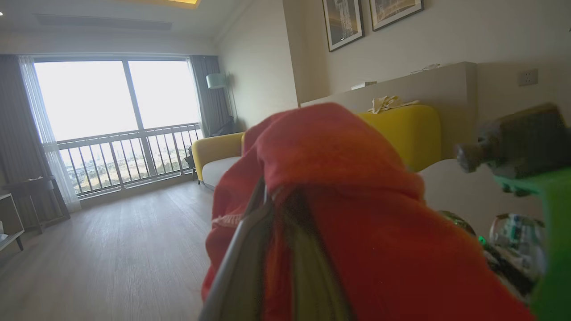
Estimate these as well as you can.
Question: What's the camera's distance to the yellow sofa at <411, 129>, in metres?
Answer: 1.22 m.

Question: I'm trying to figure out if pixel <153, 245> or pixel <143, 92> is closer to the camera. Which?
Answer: Pixel <153, 245>.

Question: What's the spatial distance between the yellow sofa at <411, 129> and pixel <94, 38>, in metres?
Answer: 3.65 m.

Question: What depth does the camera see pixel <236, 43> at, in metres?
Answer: 3.04 m.

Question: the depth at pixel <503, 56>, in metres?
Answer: 1.19 m.

